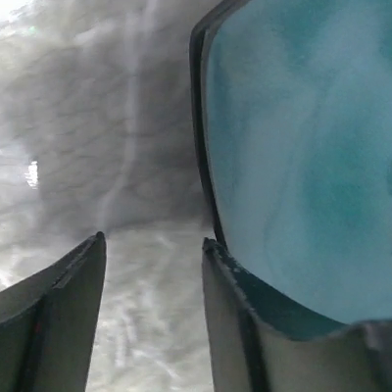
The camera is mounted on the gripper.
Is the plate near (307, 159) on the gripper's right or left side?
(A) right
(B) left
A

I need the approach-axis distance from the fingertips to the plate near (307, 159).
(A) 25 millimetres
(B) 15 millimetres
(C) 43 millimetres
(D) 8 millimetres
A

